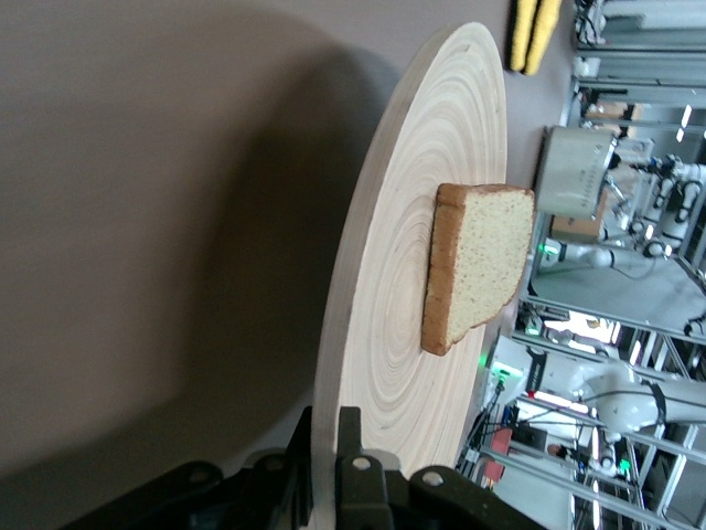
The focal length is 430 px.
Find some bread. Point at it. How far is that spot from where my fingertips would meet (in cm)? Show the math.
Where the fingertips would meet: pixel (329, 431), depth ≈ 16.4 cm
Bread: pixel (483, 223), depth ≈ 28.3 cm
Ahead = object depth - fingertip depth = 28.3 - 16.4 = 11.9 cm
Right of the fingertips ≈ 9.5 cm
Down from the fingertips ≈ -9.3 cm
Straight-line distance = √(ahead² + right² + down²) = √(11.9² + 9.5² + (-9.3)²) = 17.8 cm
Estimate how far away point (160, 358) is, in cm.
14.6
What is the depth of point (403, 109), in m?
0.140
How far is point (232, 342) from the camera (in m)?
0.178
